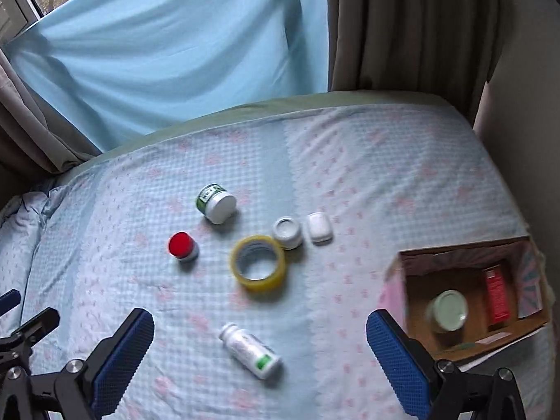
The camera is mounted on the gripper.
1. The white case near (319, 227) is how far from the yellow tape roll near (258, 268), in centimetres?
13.8 cm
2. How wide does the red-capped jar near (183, 246) measure, in centimetres?
6.8 cm
3. Kindly provide the distance between the small white jar near (287, 231) and the cardboard box near (464, 344). Answer in centimetres.
38.1 cm
4. Which would the camera see as farther away: the pale-lidded jar near (447, 311) or the yellow tape roll?
the yellow tape roll
